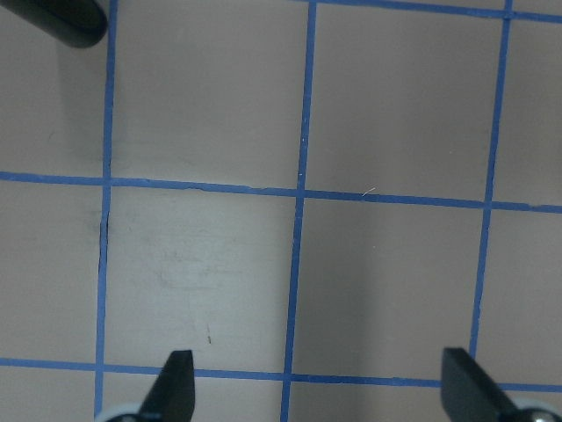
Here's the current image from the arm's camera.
Operator: In three-dimensional space, how far apart are the point at [464, 248] and the point at [346, 310]?
Robot: Roughly 17.3cm.
Operator: Tell me the distance between the point at [462, 283] and the point at [227, 384].
Robot: Roughly 33.1cm.
Operator: Tell me how far into the scene the point at [227, 384] sits, measured from the camera.
Robot: Roughly 52.6cm.
